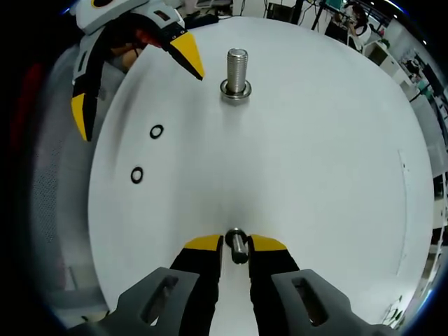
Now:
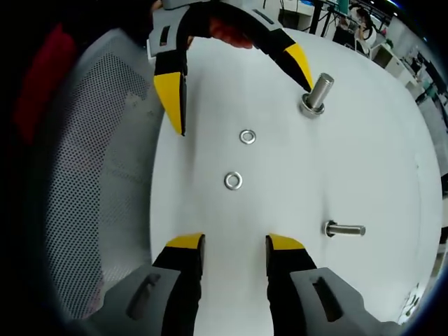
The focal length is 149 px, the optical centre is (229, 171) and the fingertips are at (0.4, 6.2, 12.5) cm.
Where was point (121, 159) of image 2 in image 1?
[73, 157]
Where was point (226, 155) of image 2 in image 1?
[138, 151]
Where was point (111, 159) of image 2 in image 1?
[66, 157]
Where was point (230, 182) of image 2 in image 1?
[135, 176]
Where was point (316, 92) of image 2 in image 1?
[231, 74]
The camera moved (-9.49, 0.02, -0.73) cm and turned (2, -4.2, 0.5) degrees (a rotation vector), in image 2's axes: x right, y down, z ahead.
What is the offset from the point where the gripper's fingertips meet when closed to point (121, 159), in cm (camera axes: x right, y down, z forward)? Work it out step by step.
Match in image 1: (73, 157)
Lens distortion: too large to triangulate
Depth by eye ≈ 16.7 cm
Right of the camera ≈ -15.1 cm
Down from the camera ≈ -1.6 cm
From the fingertips = (right, down, depth) − fingertips = (-15.1, -1.6, 16.7) − (0.4, 6.2, 12.5) = (-15.5, -7.8, 4.2) cm
Between the fingers? no
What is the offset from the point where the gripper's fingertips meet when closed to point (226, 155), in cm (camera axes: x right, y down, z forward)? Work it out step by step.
Match in image 1: (138, 151)
Lens distortion: too large to triangulate
Depth by eye ≈ 16.8 cm
Right of the camera = (x − centre x) × depth ÷ focal length = (226 − 229) × 16.8 ÷ 149 = -0.3 cm
Down from the camera = (y − centre y) × depth ÷ focal length = (155 − 171) × 16.8 ÷ 149 = -1.8 cm
From the fingertips = (right, down, depth) − fingertips = (-0.3, -1.8, 16.8) − (0.4, 6.2, 12.5) = (-0.7, -8.0, 4.3) cm
Between the fingers? no
